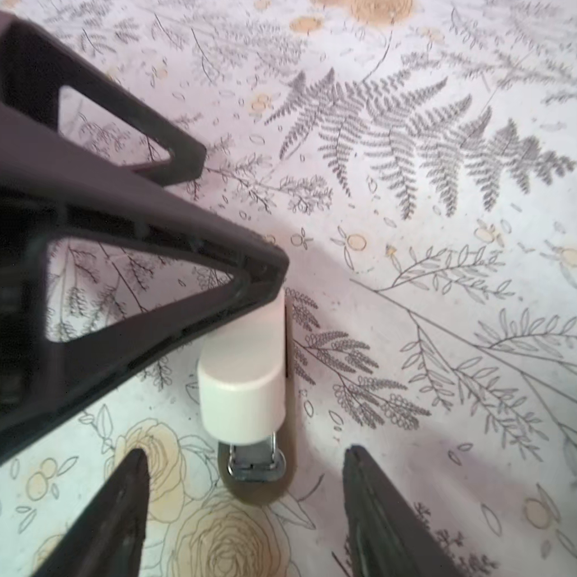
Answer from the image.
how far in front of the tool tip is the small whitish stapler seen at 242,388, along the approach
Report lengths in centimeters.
1.6

